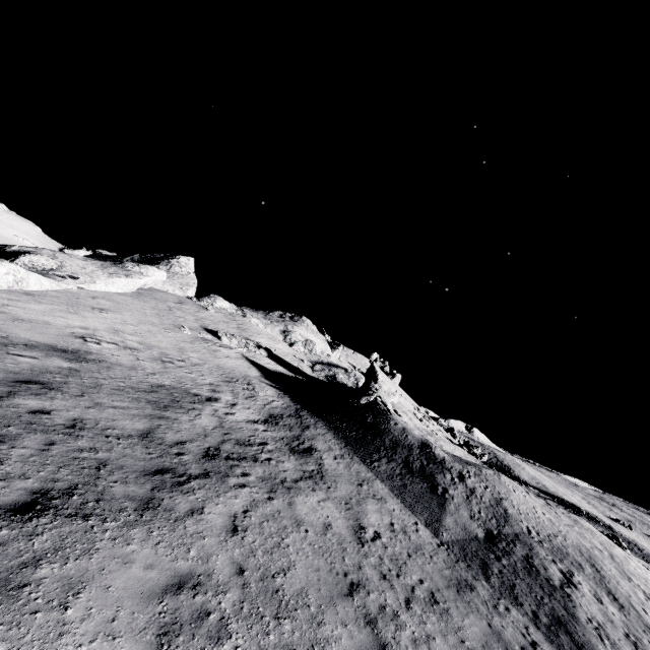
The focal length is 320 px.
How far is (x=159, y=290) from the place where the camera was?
3759cm

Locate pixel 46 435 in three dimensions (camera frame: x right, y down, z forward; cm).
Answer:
(-732, 290, 854)

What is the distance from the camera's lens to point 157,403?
46.0 ft

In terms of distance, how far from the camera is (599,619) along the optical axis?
34.8 feet

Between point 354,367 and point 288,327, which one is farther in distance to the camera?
point 354,367

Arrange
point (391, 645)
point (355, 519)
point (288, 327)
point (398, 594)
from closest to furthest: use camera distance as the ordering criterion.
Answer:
point (391, 645), point (398, 594), point (355, 519), point (288, 327)

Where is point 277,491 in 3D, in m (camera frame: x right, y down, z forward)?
(-1.58, 5.55, 10.86)

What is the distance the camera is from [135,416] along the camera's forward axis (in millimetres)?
11953

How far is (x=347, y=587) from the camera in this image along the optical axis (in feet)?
24.5

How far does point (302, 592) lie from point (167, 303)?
31.2 meters

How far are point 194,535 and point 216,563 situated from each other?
882 mm

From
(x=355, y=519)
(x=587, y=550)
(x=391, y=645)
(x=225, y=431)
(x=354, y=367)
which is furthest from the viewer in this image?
(x=354, y=367)

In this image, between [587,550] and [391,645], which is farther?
[587,550]

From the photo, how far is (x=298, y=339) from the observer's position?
44906 millimetres

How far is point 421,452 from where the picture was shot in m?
19.3

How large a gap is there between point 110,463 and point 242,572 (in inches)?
181

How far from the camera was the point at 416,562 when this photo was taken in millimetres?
9992

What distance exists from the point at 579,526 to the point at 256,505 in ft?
69.7

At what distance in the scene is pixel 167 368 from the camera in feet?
61.9

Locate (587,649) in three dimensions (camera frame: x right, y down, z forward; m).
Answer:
(7.14, 8.83, 8.84)

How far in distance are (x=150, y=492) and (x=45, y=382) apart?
6647 mm

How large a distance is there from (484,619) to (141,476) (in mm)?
9708

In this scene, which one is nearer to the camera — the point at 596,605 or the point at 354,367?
the point at 596,605
